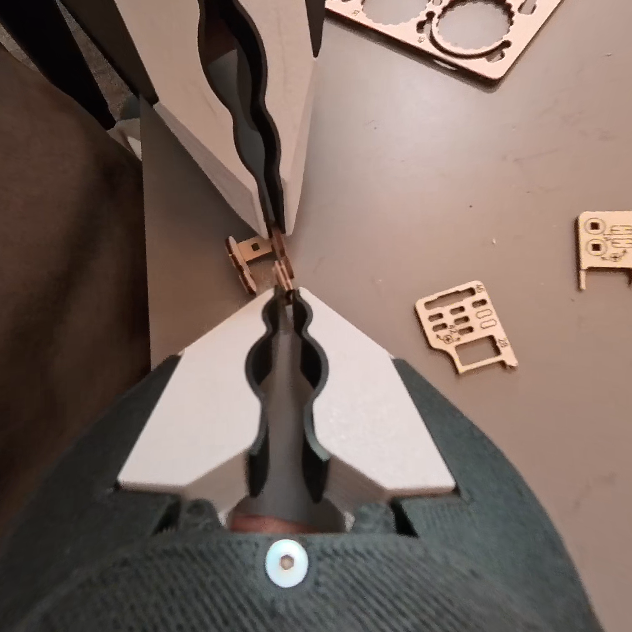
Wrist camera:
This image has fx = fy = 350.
Prompt: Work out how far the surface at (x=505, y=272) is from the surface at (x=374, y=103).
Response: About 10.3 centimeters

Prompt: From the camera, how far is the surface at (x=17, y=266)?
Response: About 14.8 centimeters

Prompt: closer to camera: the surface at (x=412, y=377) or the surface at (x=567, y=355)?
Response: The surface at (x=412, y=377)

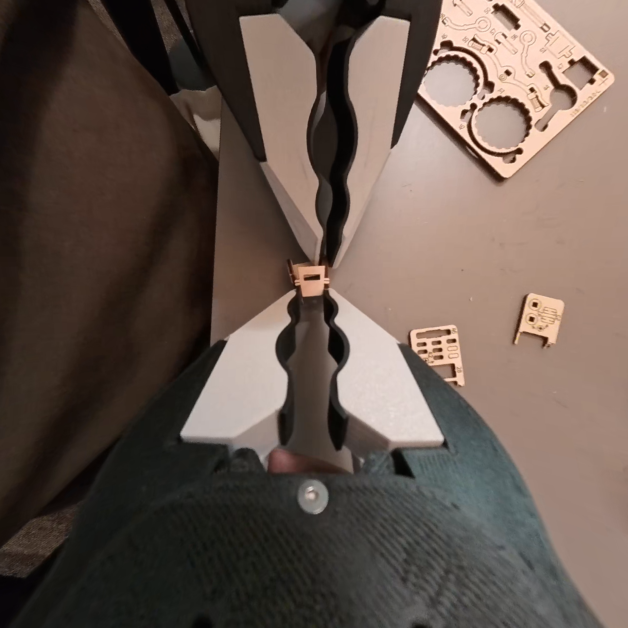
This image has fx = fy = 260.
Prompt: Work out how far the surface at (x=69, y=358) is from the surface at (x=552, y=68).
Response: About 32.4 centimeters

Prompt: From the camera, how far is the surface at (x=69, y=358)?
Response: About 13.4 centimeters

Prompt: closer to camera: the surface at (x=552, y=68) or the surface at (x=14, y=179)?
Response: The surface at (x=14, y=179)

